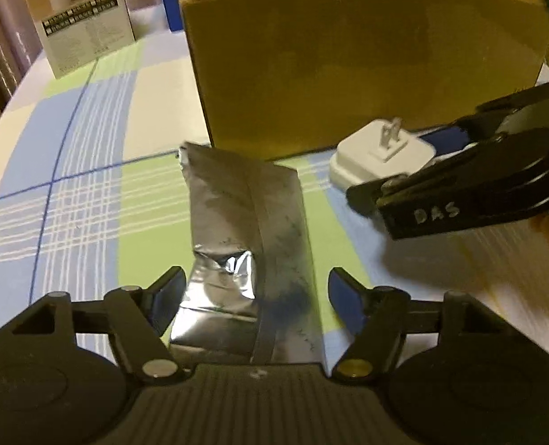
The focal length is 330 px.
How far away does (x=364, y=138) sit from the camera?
0.218 metres

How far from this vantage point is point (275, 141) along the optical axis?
232mm

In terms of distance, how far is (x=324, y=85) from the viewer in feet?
0.662

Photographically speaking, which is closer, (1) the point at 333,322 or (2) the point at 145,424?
(2) the point at 145,424

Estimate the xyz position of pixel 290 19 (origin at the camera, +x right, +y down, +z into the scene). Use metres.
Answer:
(0.010, -0.112, 0.159)

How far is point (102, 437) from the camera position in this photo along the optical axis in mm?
41

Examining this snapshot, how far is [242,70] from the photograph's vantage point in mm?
180

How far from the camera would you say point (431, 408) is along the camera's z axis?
0.161ft

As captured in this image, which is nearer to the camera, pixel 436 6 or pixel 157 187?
pixel 436 6

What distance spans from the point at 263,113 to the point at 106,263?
14.5 centimetres

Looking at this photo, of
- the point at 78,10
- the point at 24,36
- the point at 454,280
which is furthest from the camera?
the point at 24,36

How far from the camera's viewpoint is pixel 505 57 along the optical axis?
211 mm

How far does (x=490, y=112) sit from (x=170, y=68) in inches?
13.23

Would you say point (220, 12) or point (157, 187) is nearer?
point (220, 12)

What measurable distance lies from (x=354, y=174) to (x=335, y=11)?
103 mm

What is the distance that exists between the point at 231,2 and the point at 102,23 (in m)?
0.339

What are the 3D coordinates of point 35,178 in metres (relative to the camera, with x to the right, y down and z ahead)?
(-0.223, -0.037, 0.252)

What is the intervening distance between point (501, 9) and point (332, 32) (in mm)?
150

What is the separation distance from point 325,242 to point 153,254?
10.9cm

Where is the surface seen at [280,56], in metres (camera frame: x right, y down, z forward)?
(0.004, -0.096, 0.177)

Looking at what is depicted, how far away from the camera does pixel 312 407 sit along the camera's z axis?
0.175ft

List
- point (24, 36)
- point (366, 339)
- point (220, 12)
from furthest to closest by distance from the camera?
point (24, 36) > point (220, 12) > point (366, 339)

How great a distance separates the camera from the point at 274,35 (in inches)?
6.52
